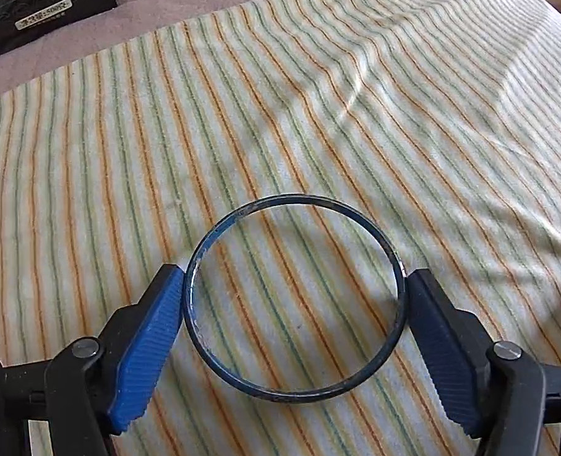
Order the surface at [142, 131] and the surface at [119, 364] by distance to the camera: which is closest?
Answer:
surface at [119, 364]
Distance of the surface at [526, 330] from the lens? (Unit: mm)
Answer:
116
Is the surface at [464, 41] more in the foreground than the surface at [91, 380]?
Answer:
no
